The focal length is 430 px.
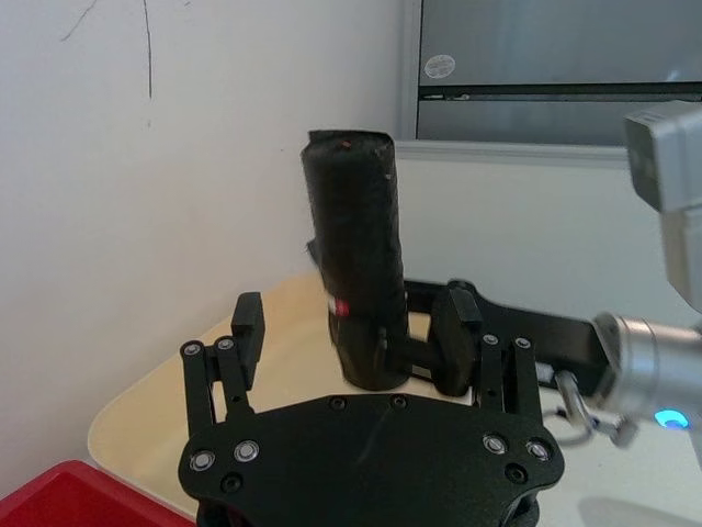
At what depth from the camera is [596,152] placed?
0.671m

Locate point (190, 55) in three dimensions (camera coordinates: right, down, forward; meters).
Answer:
(-0.155, -0.192, 0.409)

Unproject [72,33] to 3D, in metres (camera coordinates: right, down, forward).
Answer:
(-0.202, -0.161, 0.309)

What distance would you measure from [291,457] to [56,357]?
0.332m

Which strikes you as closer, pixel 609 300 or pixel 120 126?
pixel 120 126

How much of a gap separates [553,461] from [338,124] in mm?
675

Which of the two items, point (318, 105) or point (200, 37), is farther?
point (318, 105)

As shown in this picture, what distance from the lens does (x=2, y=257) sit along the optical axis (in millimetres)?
298

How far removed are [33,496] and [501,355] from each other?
0.308 m

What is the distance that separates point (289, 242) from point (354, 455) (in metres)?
0.557

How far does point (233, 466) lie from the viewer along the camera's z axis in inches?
3.96

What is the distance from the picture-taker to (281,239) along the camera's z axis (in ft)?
2.053

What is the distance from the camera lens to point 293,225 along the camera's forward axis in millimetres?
651

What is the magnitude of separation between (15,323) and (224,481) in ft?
0.998

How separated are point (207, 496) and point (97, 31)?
359 mm

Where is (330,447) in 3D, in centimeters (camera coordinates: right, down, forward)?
(-0.5, 4.6, 10.4)

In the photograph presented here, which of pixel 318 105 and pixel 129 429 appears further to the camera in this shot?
pixel 318 105

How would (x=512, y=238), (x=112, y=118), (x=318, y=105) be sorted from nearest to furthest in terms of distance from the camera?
(x=112, y=118)
(x=318, y=105)
(x=512, y=238)

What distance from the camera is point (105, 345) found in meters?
0.387

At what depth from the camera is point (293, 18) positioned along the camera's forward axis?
0.537 meters

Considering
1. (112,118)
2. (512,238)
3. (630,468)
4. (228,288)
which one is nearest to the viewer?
(112,118)

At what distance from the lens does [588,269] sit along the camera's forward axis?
2.370 ft

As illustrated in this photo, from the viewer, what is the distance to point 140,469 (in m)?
0.360
